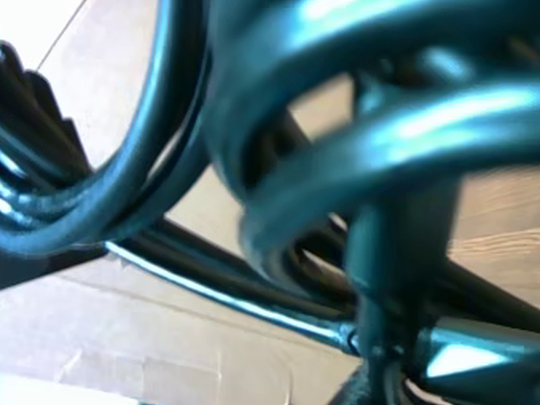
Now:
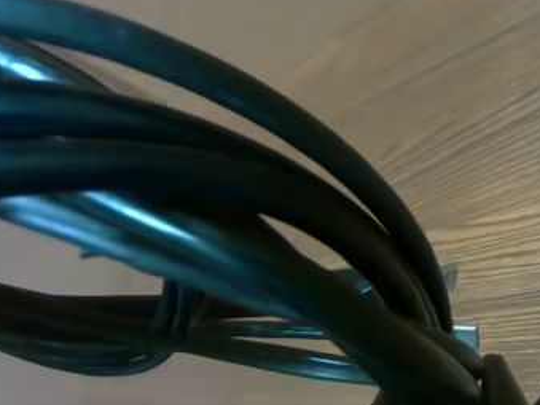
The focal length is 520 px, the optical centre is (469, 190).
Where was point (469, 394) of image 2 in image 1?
on the gripper
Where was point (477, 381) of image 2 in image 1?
on the gripper
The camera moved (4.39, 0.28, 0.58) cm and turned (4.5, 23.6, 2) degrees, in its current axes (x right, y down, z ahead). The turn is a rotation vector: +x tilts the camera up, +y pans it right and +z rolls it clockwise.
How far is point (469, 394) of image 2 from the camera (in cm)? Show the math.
In image 1: it moves with the camera, so can't triangulate
Estimated depth ≈ 7.8 cm
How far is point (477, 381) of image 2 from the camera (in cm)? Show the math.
In image 1: it moves with the camera, so can't triangulate
Estimated depth ≈ 8.4 cm
